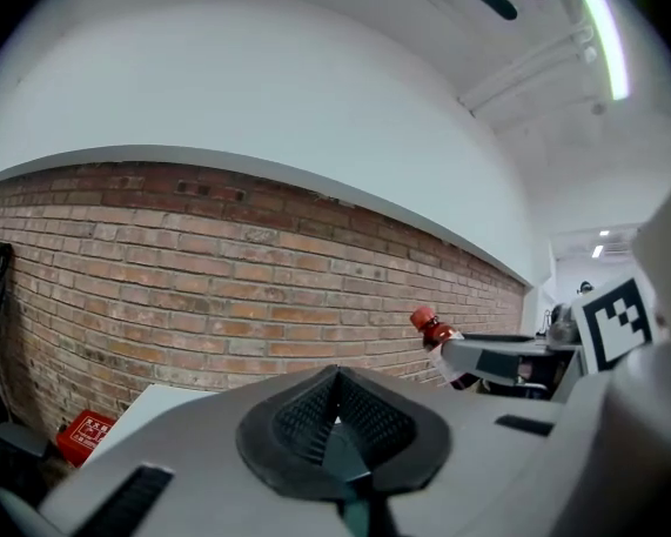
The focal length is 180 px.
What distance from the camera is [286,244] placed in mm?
552

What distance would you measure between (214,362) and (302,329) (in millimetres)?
296

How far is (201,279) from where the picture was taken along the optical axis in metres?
0.44

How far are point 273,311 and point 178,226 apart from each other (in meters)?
0.40

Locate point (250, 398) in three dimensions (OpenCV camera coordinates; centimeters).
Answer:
(-3.7, 5.7, 6.2)

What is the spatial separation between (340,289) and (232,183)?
503mm

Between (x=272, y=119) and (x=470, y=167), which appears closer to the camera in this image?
(x=272, y=119)

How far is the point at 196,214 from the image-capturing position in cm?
44.7

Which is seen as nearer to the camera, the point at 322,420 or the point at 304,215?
the point at 322,420

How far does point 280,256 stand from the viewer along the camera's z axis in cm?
54.2

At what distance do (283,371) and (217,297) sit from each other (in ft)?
1.02

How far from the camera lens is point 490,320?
1133 millimetres

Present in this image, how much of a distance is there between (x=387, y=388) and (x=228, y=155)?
0.56 m

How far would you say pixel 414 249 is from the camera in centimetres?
77.5

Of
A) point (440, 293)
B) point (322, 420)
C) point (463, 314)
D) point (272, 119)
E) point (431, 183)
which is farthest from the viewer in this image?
point (463, 314)

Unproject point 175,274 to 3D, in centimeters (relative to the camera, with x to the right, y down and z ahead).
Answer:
(-46.3, 1.1, 41.2)

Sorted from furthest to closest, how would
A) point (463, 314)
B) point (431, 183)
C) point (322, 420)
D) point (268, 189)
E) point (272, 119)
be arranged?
1. point (463, 314)
2. point (431, 183)
3. point (268, 189)
4. point (272, 119)
5. point (322, 420)

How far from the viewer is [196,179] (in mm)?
448

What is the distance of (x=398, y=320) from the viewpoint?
71.2 cm

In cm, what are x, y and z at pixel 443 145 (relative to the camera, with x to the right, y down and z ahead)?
(56.4, -65.8, 75.1)

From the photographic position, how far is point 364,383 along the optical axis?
83 millimetres

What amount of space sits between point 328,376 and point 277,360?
0.51 metres
